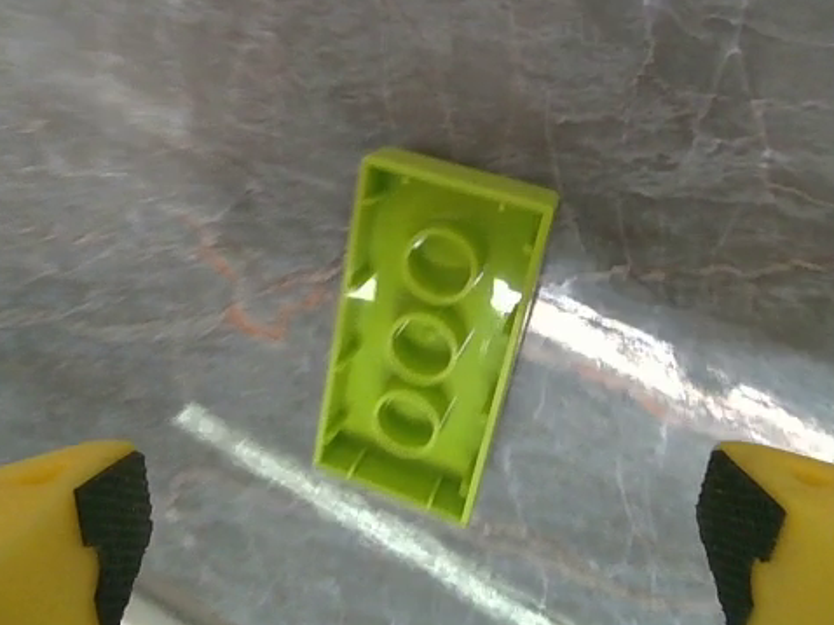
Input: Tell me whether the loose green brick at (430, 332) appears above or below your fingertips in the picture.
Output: Above.
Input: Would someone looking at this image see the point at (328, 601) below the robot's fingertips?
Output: Yes.
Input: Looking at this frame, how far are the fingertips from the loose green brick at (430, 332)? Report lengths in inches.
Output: Roughly 1.3 in.
